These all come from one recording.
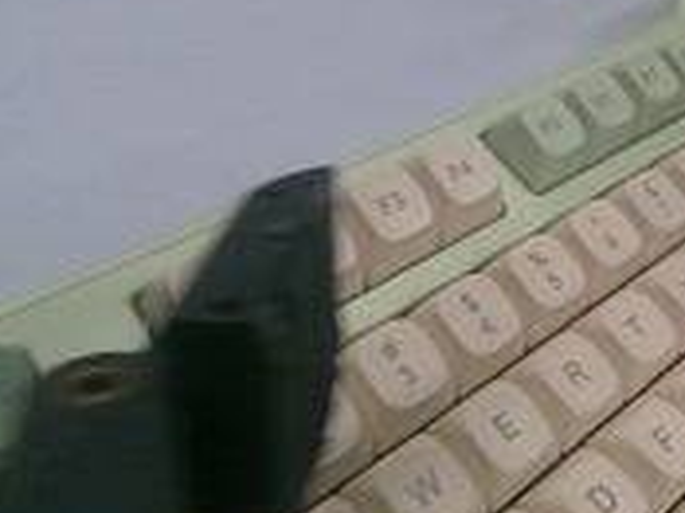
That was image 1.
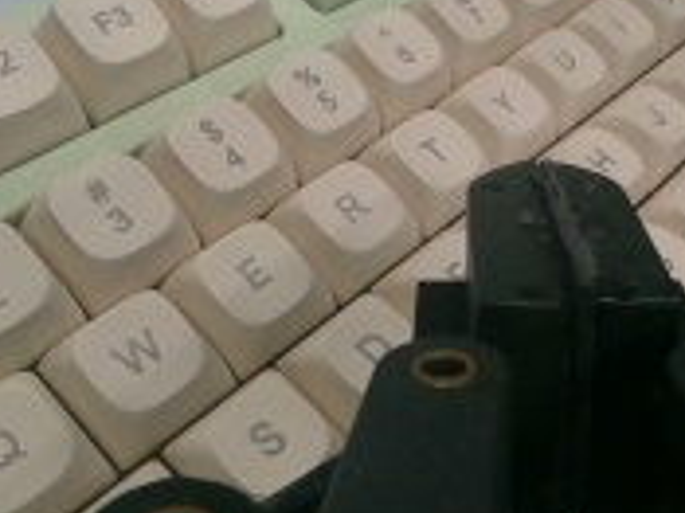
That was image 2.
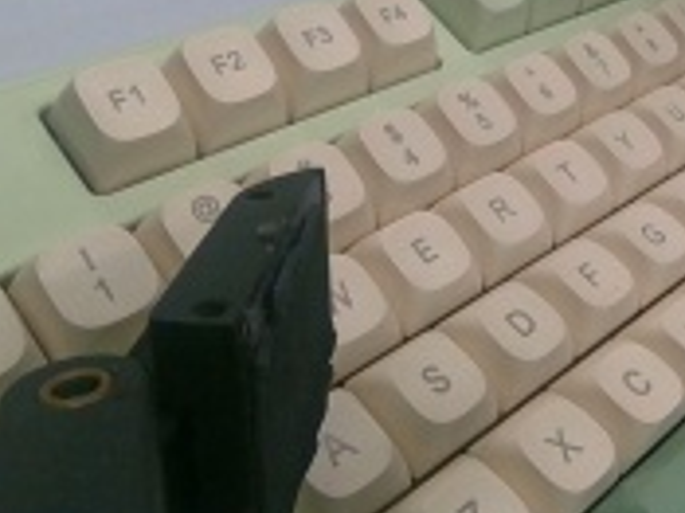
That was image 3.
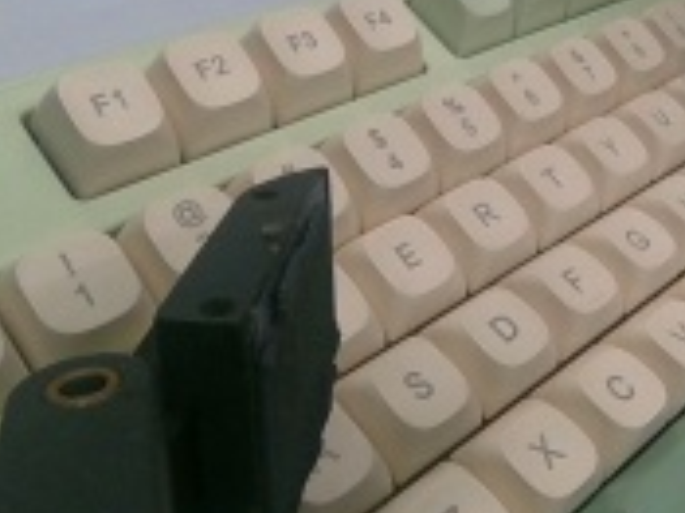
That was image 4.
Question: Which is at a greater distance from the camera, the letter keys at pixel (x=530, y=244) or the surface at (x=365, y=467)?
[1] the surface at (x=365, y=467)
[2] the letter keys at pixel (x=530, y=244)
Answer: 2

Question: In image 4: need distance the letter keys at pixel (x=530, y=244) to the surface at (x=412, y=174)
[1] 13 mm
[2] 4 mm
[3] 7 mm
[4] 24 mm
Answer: 4

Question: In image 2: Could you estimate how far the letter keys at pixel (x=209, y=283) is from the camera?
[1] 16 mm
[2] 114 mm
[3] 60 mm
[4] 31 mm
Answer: 2

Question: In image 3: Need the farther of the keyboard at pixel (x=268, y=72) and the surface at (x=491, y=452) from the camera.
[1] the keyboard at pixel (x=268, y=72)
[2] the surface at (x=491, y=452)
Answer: 1

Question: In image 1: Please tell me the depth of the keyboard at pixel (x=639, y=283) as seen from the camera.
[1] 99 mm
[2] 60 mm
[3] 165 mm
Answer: 3

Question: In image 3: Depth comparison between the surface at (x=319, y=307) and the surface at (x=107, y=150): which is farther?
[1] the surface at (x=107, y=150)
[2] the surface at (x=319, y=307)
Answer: 1

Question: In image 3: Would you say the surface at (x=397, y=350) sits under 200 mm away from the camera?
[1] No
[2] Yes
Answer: 2

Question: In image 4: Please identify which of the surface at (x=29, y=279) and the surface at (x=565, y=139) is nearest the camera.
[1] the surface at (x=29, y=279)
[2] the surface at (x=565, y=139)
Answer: 1

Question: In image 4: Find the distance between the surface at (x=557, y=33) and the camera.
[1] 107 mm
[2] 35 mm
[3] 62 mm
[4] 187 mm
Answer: 4

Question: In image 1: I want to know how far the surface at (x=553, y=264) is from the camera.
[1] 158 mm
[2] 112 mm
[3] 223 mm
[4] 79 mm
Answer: 1

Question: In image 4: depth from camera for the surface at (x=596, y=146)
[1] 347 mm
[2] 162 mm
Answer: 2

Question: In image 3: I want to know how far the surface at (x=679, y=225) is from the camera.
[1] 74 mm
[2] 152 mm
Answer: 2

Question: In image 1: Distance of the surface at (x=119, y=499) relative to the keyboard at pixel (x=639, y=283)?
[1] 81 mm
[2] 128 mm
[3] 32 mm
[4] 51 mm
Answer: 2

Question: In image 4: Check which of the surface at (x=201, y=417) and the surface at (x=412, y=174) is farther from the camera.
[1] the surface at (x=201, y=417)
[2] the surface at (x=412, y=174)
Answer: 2

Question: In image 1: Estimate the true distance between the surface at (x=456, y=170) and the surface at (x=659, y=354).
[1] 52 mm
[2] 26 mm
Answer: 1

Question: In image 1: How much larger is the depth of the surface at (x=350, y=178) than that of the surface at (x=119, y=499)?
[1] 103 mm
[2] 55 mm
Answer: 1

